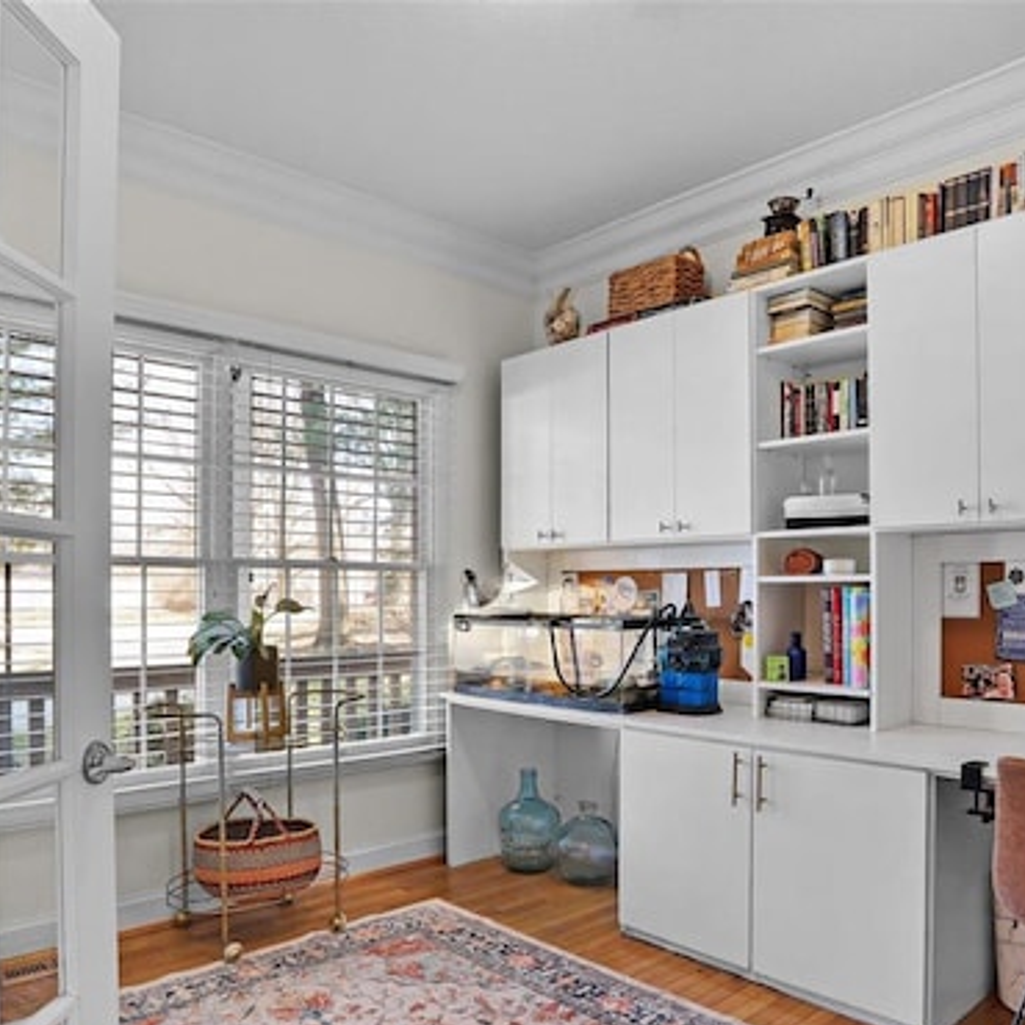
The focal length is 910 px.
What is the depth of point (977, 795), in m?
2.21
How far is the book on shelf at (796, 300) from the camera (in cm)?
299.1
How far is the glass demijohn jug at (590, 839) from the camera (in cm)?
359.8
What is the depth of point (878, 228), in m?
2.84
